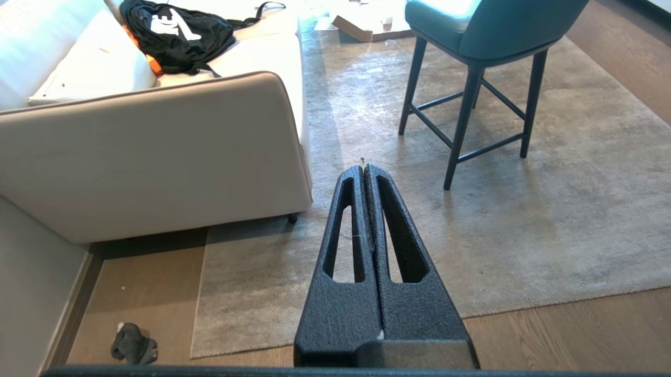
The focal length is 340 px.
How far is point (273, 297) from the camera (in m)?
1.12
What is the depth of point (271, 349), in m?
1.02
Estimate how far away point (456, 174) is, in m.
1.37
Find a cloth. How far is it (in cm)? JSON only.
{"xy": [133, 344], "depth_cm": 101.2}
